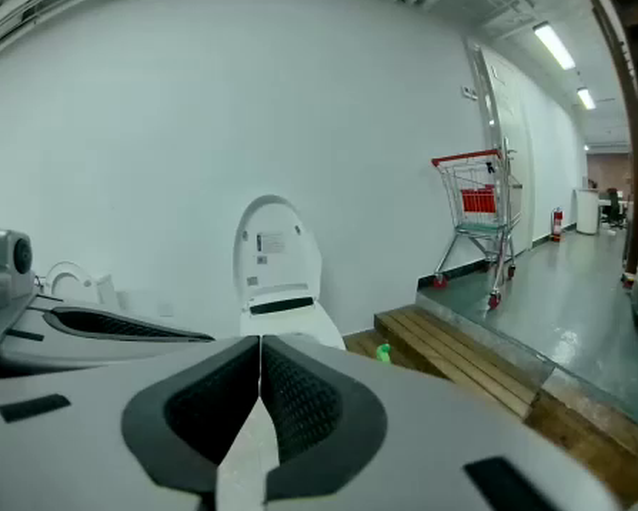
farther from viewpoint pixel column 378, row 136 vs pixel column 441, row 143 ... pixel column 441, row 143
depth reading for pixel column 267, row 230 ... 3 ft
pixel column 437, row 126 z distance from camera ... 4 ft
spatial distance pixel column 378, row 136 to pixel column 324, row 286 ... 3 ft
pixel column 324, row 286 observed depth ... 4 ft
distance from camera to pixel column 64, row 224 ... 2 ft
